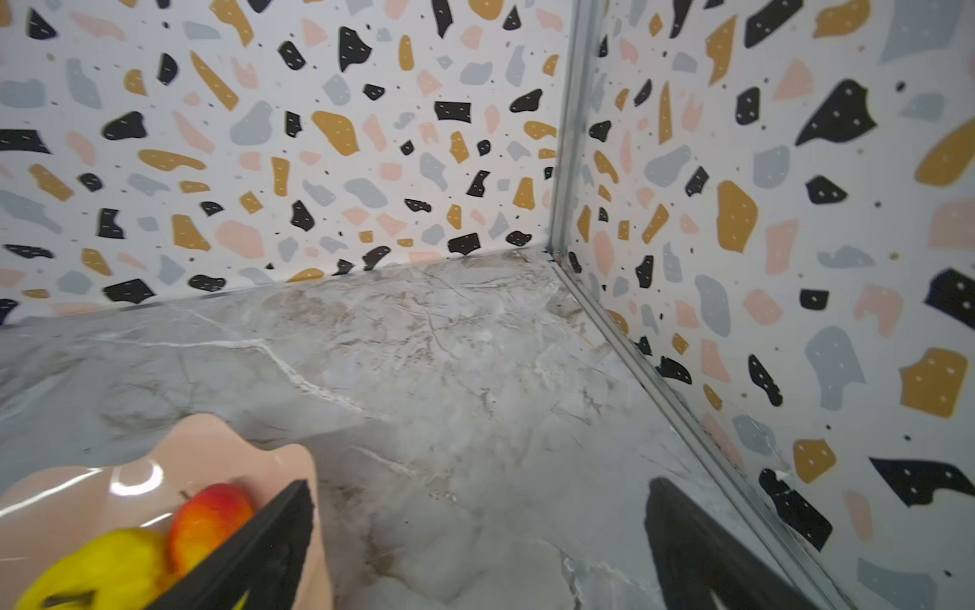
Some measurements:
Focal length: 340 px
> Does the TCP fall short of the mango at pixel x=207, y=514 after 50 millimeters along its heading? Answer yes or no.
Yes
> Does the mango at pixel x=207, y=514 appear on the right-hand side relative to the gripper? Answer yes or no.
No
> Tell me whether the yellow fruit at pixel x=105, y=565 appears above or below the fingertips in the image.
Below
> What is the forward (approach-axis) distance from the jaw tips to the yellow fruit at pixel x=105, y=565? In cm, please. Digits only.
4.6
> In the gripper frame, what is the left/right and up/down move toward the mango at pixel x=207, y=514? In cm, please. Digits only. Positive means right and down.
-16.6, 11.8
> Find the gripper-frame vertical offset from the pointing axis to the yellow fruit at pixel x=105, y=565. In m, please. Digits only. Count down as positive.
0.117
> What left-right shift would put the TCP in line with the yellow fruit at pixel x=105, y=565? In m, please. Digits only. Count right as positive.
-0.203
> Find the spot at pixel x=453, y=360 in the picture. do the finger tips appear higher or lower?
Lower
